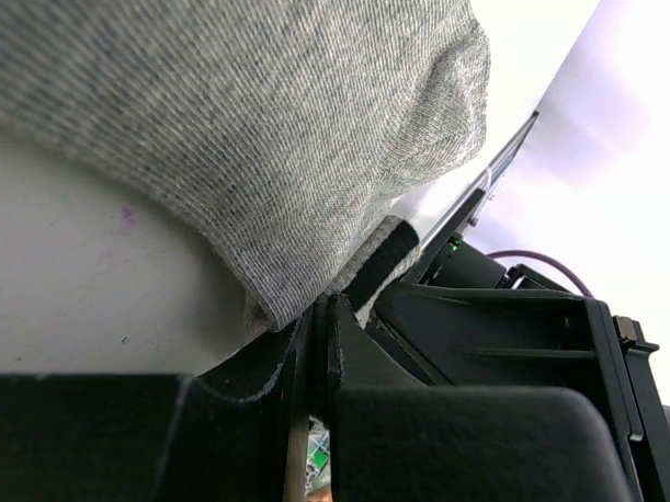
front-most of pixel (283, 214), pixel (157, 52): Pixel (157, 52)
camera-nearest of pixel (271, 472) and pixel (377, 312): Pixel (271, 472)
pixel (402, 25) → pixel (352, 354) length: 7.1cm
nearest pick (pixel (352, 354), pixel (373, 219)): Pixel (352, 354)
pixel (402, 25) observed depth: 9.1cm
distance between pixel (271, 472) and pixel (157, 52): 5.9cm
